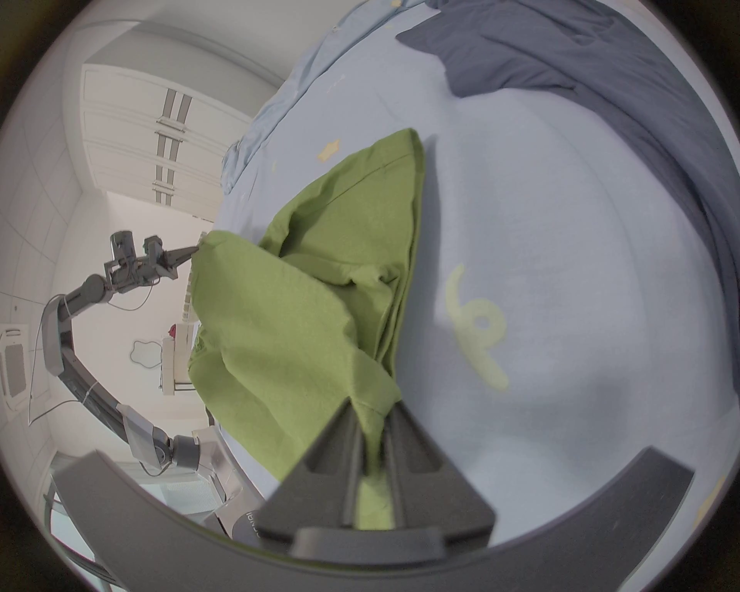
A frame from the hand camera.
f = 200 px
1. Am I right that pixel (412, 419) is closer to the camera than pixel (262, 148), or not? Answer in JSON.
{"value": true}
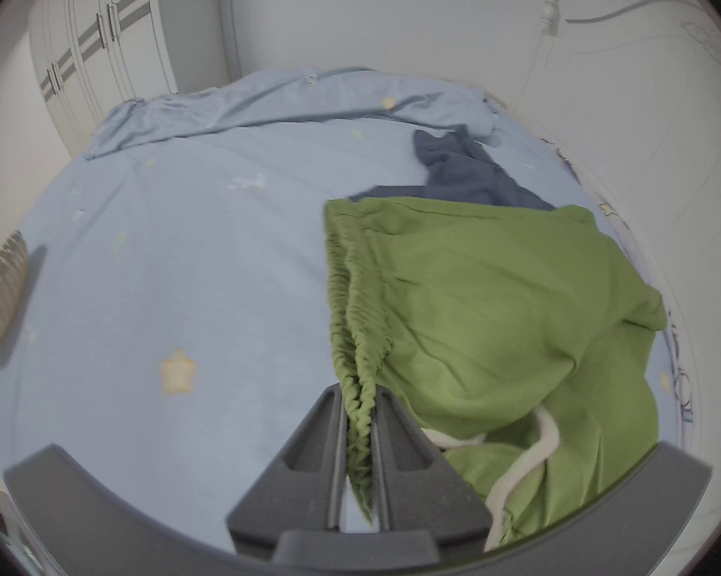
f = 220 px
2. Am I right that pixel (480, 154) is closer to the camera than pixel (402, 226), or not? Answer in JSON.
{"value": false}
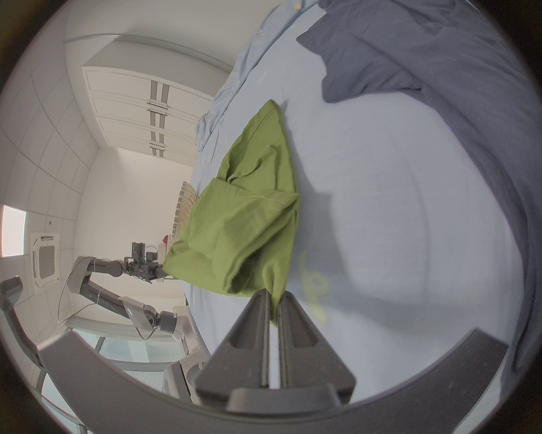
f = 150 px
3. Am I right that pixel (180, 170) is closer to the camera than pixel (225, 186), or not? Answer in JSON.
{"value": false}
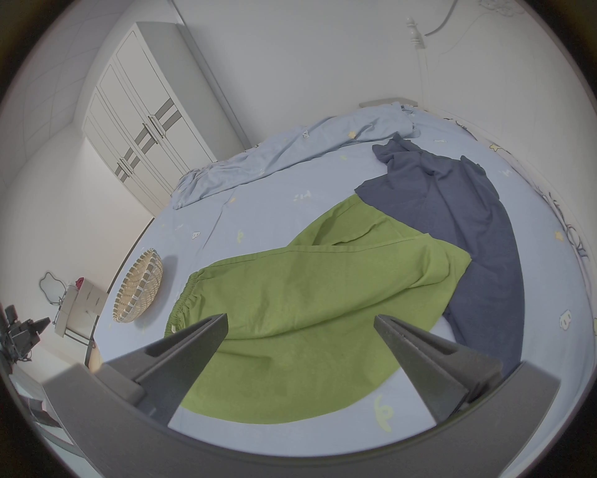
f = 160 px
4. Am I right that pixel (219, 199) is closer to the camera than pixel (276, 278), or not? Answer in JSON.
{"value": false}
